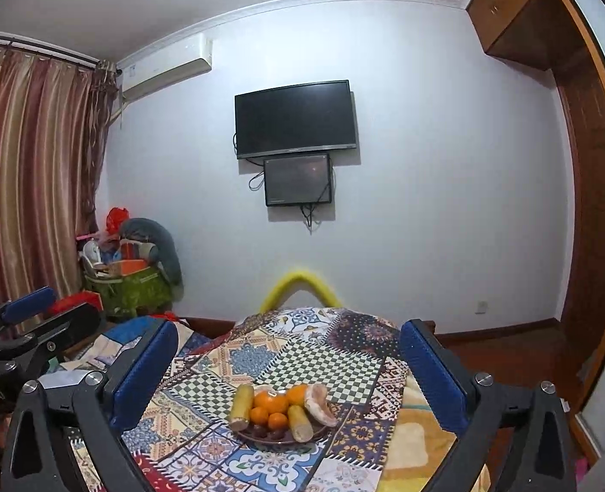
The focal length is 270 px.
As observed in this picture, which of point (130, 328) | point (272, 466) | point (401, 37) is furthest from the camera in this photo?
point (401, 37)

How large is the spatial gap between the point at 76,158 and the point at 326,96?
1.903 m

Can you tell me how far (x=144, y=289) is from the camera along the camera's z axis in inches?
60.88

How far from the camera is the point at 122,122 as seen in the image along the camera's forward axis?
5.649ft

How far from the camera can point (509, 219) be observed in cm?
135.3

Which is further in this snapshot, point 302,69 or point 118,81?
point 118,81

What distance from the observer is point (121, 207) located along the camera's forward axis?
72.11 inches

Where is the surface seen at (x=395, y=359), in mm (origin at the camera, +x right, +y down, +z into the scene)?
(251, 300, 640)

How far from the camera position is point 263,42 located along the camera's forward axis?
56.41 inches

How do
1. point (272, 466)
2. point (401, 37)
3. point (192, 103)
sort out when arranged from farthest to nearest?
point (192, 103)
point (401, 37)
point (272, 466)

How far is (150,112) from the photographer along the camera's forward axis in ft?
5.458

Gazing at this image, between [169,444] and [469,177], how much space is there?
1.806m

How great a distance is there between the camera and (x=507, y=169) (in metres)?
1.298

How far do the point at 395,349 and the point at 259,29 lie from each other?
2044mm

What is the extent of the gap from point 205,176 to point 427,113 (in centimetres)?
149.1

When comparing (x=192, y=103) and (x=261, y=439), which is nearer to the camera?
(x=261, y=439)

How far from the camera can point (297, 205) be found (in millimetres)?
1553

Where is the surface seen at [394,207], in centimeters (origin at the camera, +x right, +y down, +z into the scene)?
(54.3, -22.6, 149.6)

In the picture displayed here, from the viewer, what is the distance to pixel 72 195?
143.8 centimetres

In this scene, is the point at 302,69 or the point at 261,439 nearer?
the point at 261,439

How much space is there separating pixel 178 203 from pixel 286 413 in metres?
1.676

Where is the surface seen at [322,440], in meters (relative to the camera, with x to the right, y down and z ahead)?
(0.040, 0.330, 0.367)

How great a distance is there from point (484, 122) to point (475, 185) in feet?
1.443
